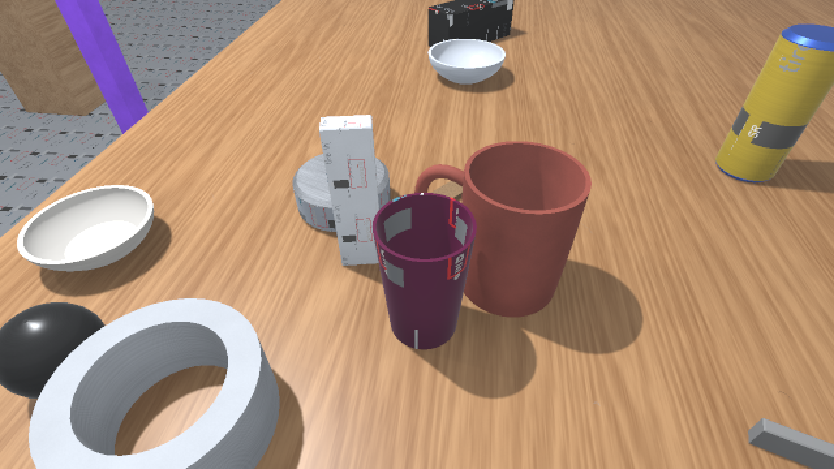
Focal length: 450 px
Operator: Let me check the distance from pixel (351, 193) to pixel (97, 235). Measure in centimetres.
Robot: 24.0 cm.
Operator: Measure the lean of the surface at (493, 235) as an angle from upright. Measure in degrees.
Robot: 0 degrees.
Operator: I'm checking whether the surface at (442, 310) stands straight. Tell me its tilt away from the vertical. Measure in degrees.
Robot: 4 degrees.
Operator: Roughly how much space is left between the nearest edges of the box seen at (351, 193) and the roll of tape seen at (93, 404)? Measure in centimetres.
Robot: 9.4 cm.
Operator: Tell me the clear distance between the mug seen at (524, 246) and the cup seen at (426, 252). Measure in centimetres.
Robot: 0.7 cm.
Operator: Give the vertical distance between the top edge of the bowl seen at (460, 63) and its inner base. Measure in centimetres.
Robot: 3.1 cm.
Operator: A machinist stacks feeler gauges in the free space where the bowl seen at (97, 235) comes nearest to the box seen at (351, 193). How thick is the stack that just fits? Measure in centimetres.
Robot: 15.5 cm.
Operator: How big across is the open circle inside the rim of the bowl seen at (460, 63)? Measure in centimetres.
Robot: 9.6 cm.
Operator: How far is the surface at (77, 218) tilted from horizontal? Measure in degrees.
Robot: 48 degrees.
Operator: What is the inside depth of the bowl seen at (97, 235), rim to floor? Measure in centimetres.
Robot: 2.4 cm.
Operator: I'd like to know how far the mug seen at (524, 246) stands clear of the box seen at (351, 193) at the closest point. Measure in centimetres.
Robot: 2.7 cm.
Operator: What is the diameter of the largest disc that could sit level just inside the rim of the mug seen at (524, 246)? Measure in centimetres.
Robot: 7.2 cm.
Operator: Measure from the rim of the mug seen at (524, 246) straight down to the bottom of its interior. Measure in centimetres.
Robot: 9.5 cm.
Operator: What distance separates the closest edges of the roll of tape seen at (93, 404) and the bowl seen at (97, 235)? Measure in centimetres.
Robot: 9.3 cm.
